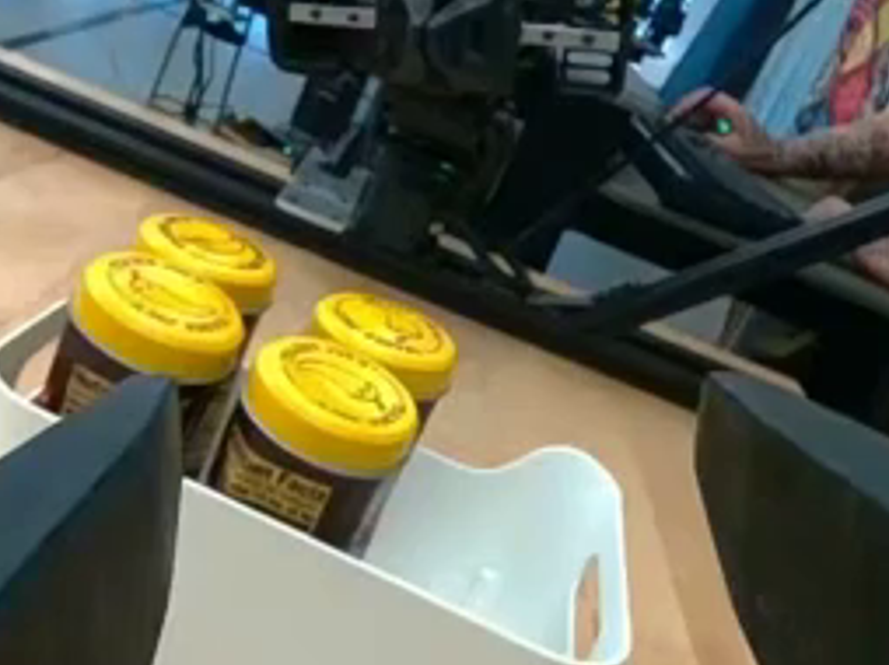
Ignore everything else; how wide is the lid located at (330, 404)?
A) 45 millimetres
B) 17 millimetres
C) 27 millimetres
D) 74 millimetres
A)
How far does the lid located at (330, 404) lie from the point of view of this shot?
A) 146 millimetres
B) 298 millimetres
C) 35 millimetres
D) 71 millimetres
B)
